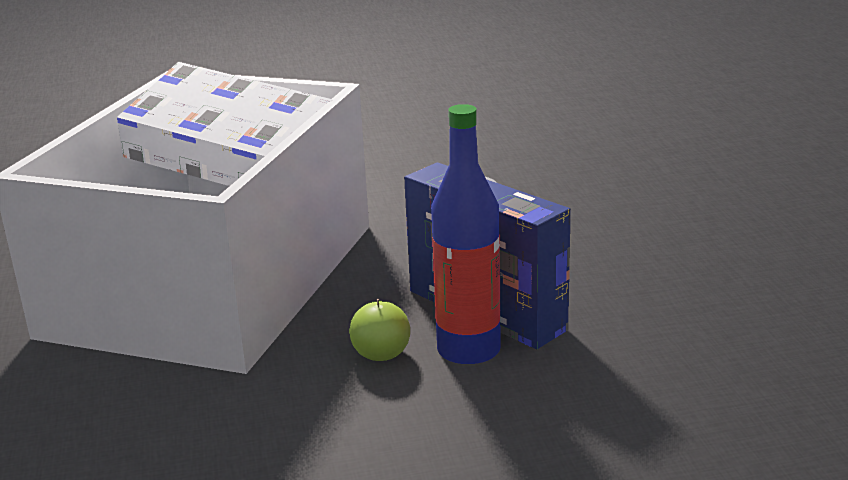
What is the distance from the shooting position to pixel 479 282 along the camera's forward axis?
1.249 metres

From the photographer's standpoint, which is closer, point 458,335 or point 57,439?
point 57,439

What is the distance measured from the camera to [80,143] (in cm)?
141.8

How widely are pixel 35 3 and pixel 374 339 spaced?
2.035 meters

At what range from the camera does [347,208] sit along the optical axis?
154.3cm

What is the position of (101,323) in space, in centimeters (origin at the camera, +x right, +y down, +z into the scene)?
(-38.8, 10.0, 133.5)

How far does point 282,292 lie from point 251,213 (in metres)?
0.142

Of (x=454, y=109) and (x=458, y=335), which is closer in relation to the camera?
(x=454, y=109)

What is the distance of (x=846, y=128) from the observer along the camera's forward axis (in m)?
1.901

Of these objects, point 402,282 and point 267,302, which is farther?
point 402,282

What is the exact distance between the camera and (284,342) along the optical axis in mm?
1355

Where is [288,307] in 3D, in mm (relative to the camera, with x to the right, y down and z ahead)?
(-170, 84, 1390)

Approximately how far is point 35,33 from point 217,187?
1.227 metres

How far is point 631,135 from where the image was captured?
6.275ft

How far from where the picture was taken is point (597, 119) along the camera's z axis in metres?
1.988

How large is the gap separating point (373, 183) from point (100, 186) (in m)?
0.596

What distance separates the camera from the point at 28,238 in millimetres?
1312
